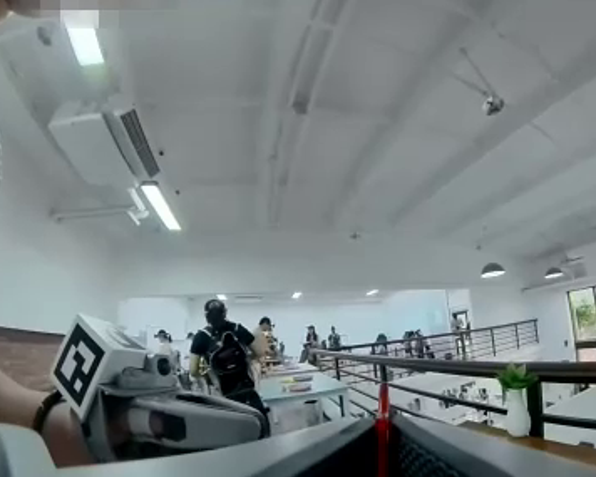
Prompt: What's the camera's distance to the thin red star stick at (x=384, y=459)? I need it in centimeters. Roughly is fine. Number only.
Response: 8

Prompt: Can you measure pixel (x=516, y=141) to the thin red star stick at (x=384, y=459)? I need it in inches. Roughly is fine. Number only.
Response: 182

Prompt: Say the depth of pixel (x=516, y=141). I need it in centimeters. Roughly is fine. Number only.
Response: 295

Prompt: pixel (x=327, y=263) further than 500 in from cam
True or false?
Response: false

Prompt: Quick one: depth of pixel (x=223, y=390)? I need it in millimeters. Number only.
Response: 1757

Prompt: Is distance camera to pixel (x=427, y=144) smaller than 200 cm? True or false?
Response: false

